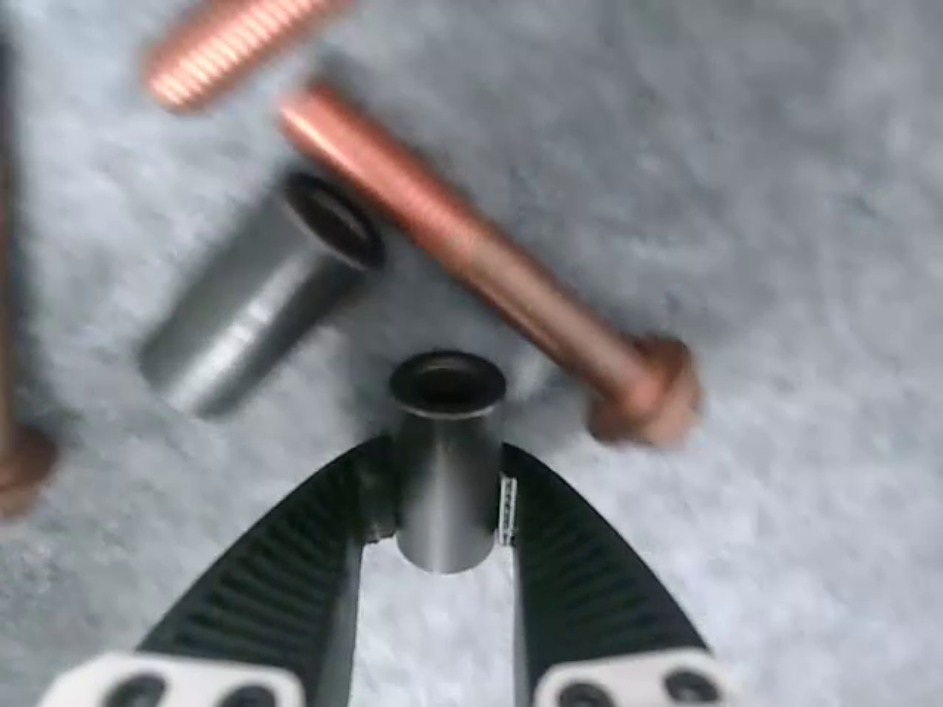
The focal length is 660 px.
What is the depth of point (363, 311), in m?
0.105
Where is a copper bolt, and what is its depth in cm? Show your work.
Location: (643, 379)
Opposite edges: (285, 131), (688, 426)
Size in pixels = sqrt((688 - 285)**2 + (426 - 131)**2) = 499 px
Real size ~ 7.1 cm
Distance from the camera = focal length * real size / size in pixels = 660 * 7.1 / 499 = 9.4 cm
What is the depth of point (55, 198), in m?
0.092
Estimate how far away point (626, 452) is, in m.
0.126
